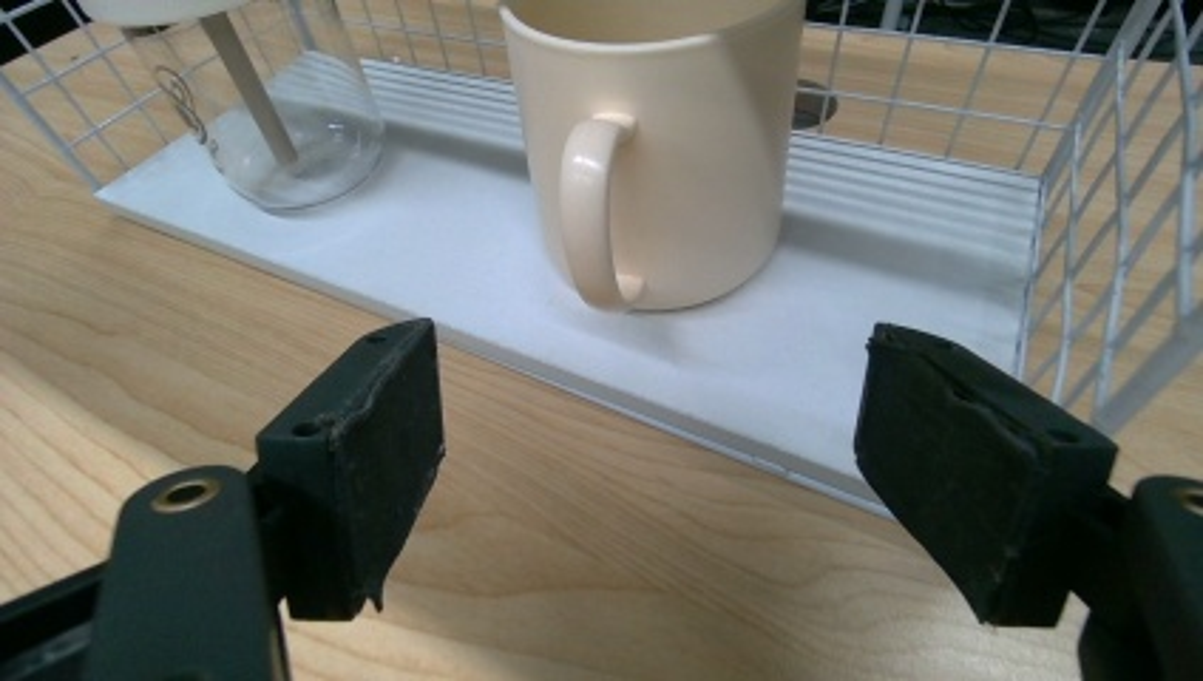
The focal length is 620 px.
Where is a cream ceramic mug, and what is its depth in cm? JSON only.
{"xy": [653, 78], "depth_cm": 14.3}
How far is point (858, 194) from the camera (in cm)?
23.5
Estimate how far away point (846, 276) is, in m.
0.210
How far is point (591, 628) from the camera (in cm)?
16.2
